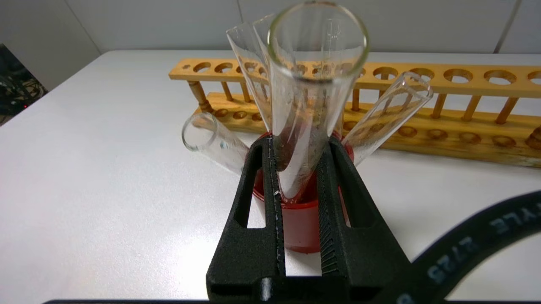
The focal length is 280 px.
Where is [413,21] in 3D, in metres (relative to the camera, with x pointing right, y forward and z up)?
(0.208, 0.404, 0.198)

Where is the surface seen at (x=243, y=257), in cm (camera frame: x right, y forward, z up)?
(-1.0, 9.8, -3.6)

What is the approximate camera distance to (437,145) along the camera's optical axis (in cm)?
28.3

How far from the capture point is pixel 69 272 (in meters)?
0.265

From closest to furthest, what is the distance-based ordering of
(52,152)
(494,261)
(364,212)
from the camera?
1. (364,212)
2. (494,261)
3. (52,152)

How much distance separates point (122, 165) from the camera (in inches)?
14.47

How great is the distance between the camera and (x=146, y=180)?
34.0 cm

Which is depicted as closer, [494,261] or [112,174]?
[494,261]

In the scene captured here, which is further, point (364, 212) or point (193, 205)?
point (193, 205)

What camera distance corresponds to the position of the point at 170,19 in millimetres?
555

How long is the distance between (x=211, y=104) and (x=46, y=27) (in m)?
0.625

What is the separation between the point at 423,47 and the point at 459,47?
0.159 ft

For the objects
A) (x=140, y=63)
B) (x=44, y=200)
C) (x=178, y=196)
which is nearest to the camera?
(x=178, y=196)

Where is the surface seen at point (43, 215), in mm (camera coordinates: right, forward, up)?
(-272, 324, -72)

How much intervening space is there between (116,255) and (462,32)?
523 millimetres

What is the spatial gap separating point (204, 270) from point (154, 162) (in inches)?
6.95

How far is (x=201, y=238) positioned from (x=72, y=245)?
14.3 centimetres

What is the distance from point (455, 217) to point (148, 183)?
32.8 centimetres

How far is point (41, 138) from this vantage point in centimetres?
44.9

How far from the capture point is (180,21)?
551 millimetres

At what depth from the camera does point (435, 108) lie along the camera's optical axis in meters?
0.299

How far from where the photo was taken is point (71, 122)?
472 mm

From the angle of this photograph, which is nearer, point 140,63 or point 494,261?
point 494,261
